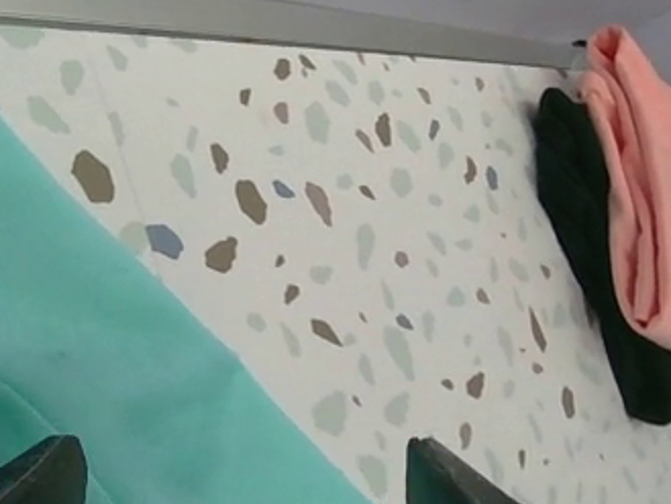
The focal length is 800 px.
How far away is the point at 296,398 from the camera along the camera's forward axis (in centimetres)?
30.2

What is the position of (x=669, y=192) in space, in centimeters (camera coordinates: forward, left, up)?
(50.2, -20.4, 3.5)

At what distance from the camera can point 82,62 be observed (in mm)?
278

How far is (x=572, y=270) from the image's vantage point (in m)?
0.512

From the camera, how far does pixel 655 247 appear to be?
486mm

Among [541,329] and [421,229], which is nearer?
[421,229]

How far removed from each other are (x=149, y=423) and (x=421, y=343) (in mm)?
165

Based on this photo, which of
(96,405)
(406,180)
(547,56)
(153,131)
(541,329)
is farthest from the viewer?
(547,56)

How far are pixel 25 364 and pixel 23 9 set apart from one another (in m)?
0.127

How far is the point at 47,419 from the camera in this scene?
0.683 ft

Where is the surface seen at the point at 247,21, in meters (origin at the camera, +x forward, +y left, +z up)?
(0.357, 0.039, 0.101)

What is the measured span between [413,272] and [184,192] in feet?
0.437

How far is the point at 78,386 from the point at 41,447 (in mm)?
96

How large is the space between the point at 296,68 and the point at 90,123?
0.122 metres

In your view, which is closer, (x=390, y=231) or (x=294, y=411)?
(x=294, y=411)

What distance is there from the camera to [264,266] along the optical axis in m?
0.312

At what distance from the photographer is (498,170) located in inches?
18.96

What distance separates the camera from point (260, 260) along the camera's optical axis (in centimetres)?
31.1

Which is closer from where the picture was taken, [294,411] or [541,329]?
[294,411]

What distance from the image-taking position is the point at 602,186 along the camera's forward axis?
508 millimetres

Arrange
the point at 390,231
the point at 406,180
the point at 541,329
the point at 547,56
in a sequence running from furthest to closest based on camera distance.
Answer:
the point at 547,56, the point at 541,329, the point at 406,180, the point at 390,231

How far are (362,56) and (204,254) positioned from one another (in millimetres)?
166

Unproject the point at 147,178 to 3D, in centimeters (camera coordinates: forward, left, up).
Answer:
(28.3, 6.7, 2.6)
